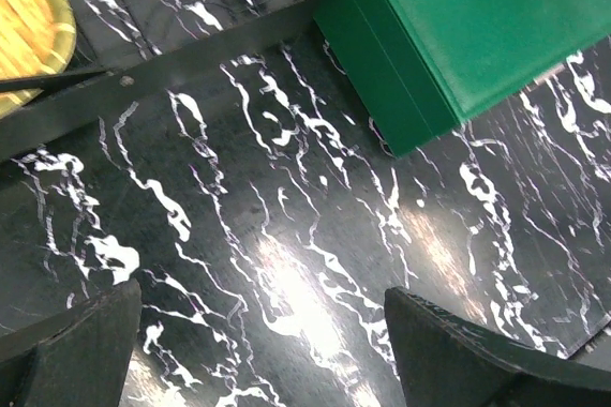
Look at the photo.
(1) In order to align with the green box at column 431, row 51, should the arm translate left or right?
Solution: Looks like right.
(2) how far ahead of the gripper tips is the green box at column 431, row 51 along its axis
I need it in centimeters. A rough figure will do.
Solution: 20 centimeters or so.
